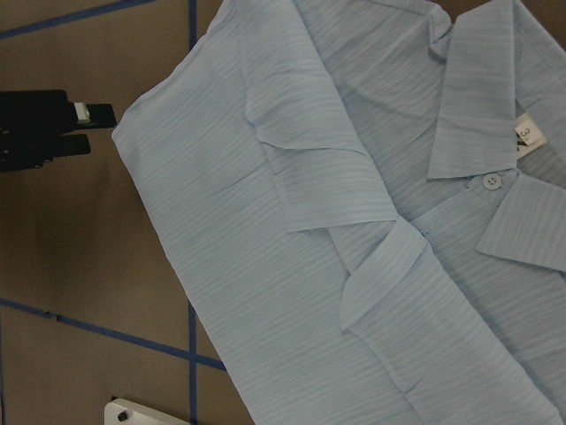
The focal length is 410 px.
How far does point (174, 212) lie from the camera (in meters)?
0.439

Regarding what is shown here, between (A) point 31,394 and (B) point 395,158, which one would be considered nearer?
(B) point 395,158

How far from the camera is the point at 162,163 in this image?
1.449ft

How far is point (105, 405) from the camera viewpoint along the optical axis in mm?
498

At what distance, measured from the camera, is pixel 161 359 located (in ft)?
1.534

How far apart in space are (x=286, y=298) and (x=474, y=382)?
0.558 ft

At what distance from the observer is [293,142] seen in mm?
370

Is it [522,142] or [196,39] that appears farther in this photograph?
[196,39]

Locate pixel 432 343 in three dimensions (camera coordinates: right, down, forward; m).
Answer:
(0.114, 0.101, 0.313)

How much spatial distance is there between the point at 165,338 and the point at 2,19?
0.486 meters

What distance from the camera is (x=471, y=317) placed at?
11.81 inches

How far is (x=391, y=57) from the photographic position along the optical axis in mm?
327

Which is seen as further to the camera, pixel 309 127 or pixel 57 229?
pixel 57 229

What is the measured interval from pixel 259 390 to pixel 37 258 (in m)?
0.368

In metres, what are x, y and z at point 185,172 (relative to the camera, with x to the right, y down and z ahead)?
(-0.104, -0.041, 0.429)

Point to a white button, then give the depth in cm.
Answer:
[493, 182], 30.3 cm

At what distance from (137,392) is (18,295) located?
0.817 ft

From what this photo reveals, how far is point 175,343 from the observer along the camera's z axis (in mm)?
456
